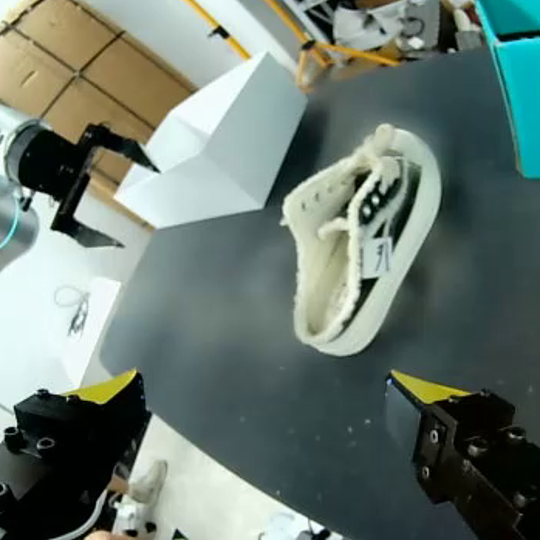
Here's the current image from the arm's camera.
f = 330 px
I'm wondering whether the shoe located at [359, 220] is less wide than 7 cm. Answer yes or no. no
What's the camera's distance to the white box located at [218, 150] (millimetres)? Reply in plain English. In camera coordinates, the white box located at [218, 150] has a depth of 461 mm.
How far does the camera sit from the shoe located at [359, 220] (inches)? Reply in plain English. The range from the camera to the shoe located at [359, 220] is 10.4 in.
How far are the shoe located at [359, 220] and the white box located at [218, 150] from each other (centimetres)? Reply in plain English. Measured point to point, the shoe located at [359, 220] and the white box located at [218, 150] are 27.8 cm apart.
